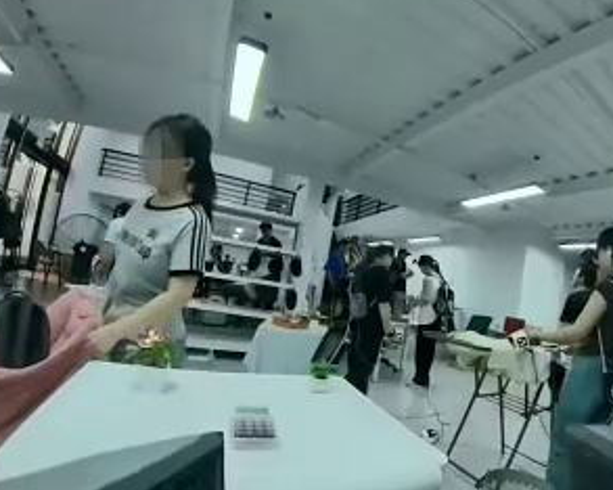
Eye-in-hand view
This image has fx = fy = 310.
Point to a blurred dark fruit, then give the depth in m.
Not in frame.

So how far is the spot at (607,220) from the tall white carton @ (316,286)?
Tall white carton not visible.

Which is at less depth: the spot at (256,298) or the spot at (367,45)?
The spot at (367,45).

Find which of the spot at (402,403) and the spot at (394,384) lies farther from the camera.
The spot at (394,384).

